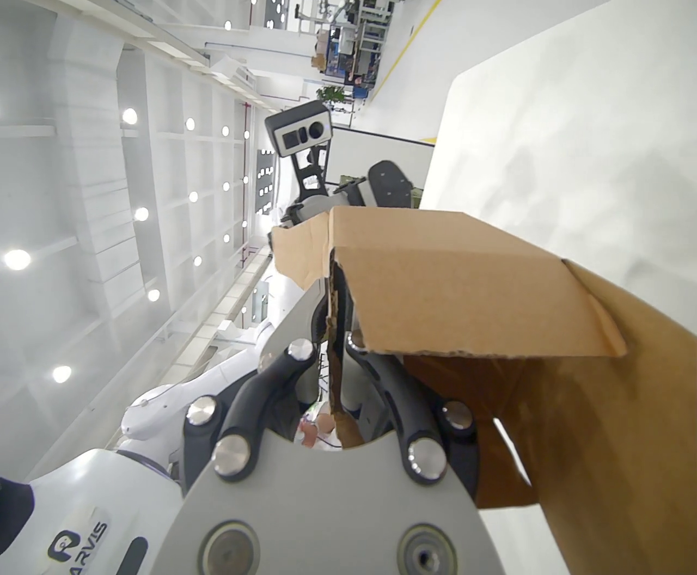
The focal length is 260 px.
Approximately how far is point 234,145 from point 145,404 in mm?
6739

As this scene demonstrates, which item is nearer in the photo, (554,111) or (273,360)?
(273,360)

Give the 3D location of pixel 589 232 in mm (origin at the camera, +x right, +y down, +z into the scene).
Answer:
(195, -28, 195)

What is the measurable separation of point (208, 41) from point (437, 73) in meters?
4.267

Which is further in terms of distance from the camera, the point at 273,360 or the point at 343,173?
the point at 343,173

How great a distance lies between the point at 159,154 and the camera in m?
4.127

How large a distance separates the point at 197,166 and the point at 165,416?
5.702m

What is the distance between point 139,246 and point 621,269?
563.3cm

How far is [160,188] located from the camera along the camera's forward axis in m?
4.241

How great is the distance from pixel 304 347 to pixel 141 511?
442 mm

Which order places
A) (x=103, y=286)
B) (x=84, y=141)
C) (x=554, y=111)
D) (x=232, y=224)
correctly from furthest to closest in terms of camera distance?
(x=232, y=224) > (x=103, y=286) > (x=84, y=141) > (x=554, y=111)

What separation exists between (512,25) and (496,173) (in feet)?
4.934

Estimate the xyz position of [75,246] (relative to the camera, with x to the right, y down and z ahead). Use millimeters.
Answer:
(-3768, -300, 3333)

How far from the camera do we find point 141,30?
3069 mm

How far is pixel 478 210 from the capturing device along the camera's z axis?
347 millimetres

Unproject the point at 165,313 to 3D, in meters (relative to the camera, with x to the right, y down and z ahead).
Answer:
(-3.399, 0.852, 4.719)

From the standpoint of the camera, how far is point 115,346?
151.22 inches

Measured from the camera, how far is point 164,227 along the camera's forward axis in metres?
4.445

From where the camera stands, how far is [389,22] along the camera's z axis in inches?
143.34

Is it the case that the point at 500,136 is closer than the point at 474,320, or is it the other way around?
the point at 474,320

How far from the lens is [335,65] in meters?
4.297

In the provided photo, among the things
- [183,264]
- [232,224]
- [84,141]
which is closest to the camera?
[84,141]

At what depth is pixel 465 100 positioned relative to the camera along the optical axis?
16.07 inches
